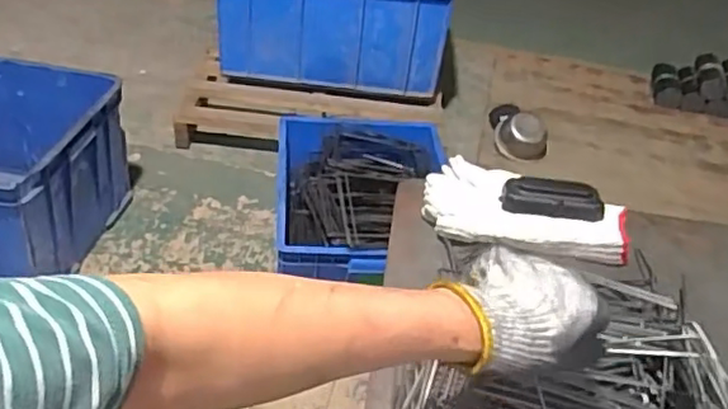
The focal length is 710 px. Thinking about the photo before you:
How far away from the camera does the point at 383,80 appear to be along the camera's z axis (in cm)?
224.6

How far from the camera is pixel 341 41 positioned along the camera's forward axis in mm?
2189

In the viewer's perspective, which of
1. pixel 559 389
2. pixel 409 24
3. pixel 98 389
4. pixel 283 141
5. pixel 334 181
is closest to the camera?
pixel 98 389

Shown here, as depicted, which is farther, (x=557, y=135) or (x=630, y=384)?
(x=557, y=135)

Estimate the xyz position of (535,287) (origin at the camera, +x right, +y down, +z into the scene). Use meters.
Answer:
(0.110, 0.053, 0.456)

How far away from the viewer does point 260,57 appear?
227.1 cm

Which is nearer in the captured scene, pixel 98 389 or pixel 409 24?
pixel 98 389

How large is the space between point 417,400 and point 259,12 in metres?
1.794

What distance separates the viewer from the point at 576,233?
29.47 inches

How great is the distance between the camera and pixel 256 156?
2102 millimetres

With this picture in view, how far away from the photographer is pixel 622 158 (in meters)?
2.223

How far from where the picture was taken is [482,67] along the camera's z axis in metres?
2.506

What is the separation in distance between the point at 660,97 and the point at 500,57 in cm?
58.1

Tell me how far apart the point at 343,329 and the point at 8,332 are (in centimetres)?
16.6

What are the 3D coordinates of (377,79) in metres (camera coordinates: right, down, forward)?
(0.042, -0.395, 2.250)

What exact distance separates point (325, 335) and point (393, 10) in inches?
71.96

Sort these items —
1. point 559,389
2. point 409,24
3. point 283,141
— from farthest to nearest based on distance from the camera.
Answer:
point 409,24, point 283,141, point 559,389

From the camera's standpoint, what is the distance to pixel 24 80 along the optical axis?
1.723 m

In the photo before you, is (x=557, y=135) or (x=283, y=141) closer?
(x=283, y=141)

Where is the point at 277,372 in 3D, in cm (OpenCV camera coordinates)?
(-4.4, 8.5, 35.9)

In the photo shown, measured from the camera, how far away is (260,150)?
209.6cm

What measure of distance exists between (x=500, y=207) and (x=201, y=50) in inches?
71.04

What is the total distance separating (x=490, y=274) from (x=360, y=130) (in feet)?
4.601
